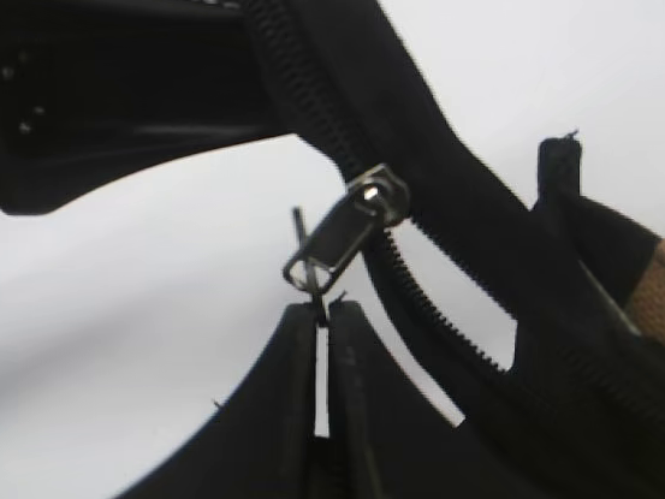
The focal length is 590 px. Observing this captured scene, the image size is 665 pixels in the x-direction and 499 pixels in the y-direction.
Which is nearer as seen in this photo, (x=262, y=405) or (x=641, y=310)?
(x=262, y=405)

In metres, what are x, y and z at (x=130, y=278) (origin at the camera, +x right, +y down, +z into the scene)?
(-0.132, 0.019, 0.386)

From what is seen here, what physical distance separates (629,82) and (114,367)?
1.198 feet

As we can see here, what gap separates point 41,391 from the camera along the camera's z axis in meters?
0.36

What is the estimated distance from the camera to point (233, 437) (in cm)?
7.5

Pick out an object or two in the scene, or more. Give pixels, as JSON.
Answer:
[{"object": "zipper teeth", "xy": [302, 70]}, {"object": "slider", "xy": [379, 190]}]

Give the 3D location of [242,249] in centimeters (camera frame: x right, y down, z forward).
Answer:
(-5.7, 0.0, 37.4)

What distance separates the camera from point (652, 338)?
13.1 centimetres

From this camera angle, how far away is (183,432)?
321 millimetres

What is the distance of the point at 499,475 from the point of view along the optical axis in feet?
0.22

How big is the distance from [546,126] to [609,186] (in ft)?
0.19

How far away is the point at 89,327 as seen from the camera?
374 millimetres

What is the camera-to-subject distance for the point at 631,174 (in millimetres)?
343

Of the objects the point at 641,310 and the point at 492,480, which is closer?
the point at 492,480

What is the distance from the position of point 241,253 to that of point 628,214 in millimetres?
227

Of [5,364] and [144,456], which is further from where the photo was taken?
[5,364]

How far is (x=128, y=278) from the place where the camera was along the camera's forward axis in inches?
15.23

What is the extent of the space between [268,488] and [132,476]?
0.29 m
